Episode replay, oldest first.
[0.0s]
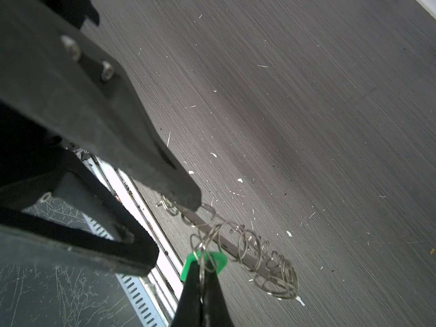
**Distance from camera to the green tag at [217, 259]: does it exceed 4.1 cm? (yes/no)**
Yes.

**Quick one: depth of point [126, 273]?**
7.0 cm.

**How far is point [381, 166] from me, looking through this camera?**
39.3 cm.

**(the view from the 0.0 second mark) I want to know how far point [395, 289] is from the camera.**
36.8 cm.

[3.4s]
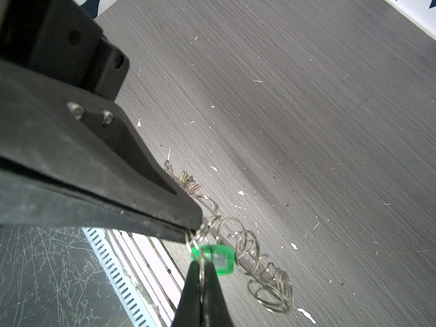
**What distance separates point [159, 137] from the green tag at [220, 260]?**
36.1 cm.

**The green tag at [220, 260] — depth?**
9.8 cm.

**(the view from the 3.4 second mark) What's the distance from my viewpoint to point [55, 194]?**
6.0 cm.

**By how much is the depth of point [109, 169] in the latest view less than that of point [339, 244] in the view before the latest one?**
31.5 cm.

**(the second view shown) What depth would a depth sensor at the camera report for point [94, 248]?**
37.3 cm.

